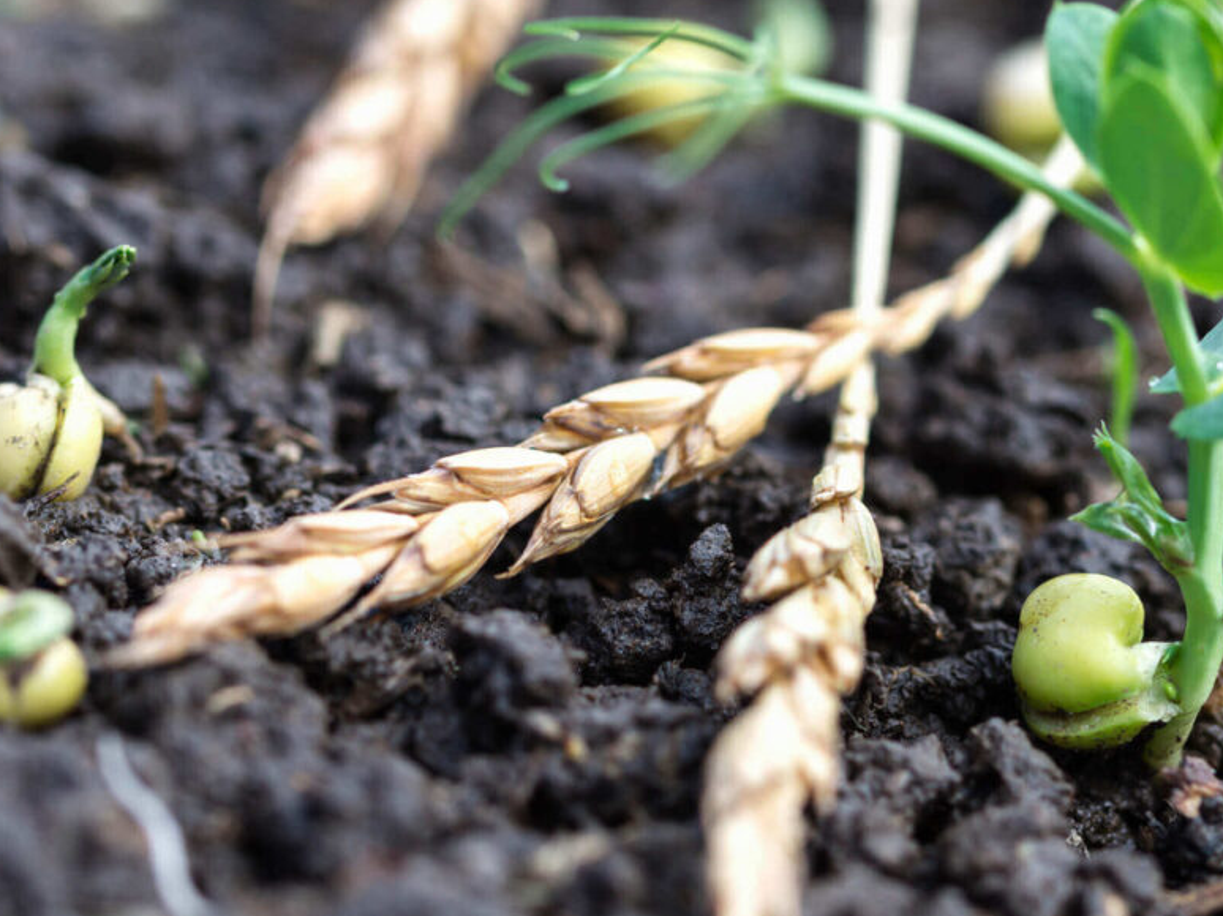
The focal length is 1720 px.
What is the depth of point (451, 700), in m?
0.086
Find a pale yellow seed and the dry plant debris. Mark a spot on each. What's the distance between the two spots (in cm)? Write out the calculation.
Pale yellow seed: at (321, 534), depth: about 8.4 cm
Dry plant debris: at (547, 473), depth: about 9.2 cm
Difference in the image plane: about 1.1 cm
Depth difference = 9.2 - 8.4 = 0.8 cm
Straight-line distance = sqrt(difference in the image plane^2 + depth difference^2) = sqrt(1.1^2 + 0.8^2) = 1.4 cm
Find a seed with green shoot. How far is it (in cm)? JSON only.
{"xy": [45, 403], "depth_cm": 9.5}
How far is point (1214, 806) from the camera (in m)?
0.089
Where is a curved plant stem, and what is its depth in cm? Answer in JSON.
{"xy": [1200, 528], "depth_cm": 8.5}
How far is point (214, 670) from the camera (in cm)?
8.0
